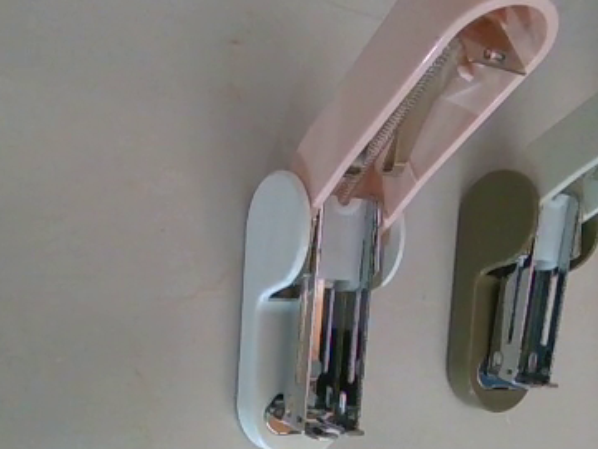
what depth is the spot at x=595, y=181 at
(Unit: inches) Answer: 6.8
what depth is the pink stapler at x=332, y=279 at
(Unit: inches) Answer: 5.6
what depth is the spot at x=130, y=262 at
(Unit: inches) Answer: 5.5
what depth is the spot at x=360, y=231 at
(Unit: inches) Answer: 5.7
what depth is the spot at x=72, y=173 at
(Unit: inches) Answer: 5.2
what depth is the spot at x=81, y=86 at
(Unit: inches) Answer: 5.3
